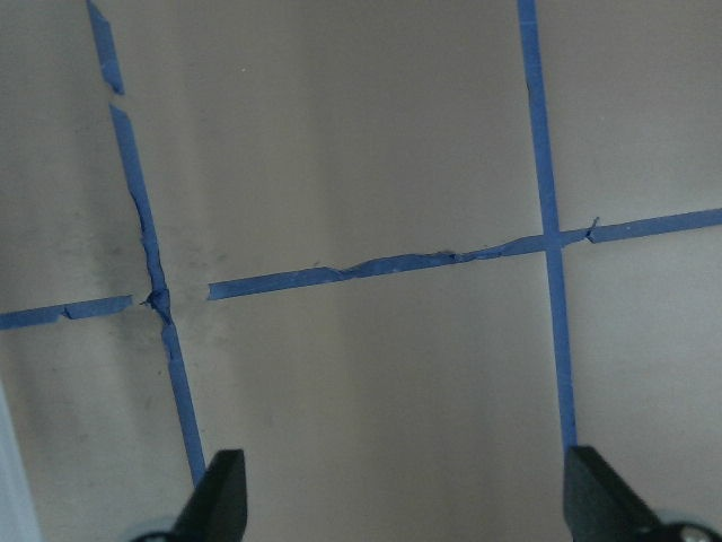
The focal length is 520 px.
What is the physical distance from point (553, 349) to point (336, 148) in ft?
0.591

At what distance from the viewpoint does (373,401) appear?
1.068ft

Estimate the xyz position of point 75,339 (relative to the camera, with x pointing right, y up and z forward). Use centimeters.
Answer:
(-17.6, -4.3, 31.3)

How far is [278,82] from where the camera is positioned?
0.293 metres

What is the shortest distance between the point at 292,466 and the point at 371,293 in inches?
4.85

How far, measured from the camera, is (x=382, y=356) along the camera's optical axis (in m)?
0.321

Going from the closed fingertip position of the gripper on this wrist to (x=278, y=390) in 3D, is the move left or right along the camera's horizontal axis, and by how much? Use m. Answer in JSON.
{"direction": "left", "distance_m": 0.066}

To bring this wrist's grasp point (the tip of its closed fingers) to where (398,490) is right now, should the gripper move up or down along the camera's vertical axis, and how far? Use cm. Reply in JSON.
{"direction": "down", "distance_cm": 8.4}

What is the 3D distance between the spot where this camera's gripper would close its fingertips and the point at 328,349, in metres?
0.164

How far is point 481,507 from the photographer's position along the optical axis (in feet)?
1.116

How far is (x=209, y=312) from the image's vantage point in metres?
0.313

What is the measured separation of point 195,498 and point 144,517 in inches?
10.33

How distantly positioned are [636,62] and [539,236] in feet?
0.367

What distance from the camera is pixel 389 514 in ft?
1.111

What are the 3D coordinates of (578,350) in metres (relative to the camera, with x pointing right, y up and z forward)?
(0.131, -0.052, 0.324)

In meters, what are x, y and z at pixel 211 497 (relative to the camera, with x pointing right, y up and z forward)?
(-0.036, -0.052, 0.119)

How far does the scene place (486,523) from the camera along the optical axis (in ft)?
1.123

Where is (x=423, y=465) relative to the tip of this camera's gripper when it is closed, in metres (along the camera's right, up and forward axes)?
(0.025, -0.067, 0.174)

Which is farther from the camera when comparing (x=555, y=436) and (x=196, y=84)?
(x=555, y=436)

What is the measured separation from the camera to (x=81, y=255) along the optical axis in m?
0.305

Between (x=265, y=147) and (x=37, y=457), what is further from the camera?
(x=37, y=457)

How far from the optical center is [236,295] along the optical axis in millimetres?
312

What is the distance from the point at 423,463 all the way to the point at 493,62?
9.71 inches

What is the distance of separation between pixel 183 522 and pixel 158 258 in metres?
0.222
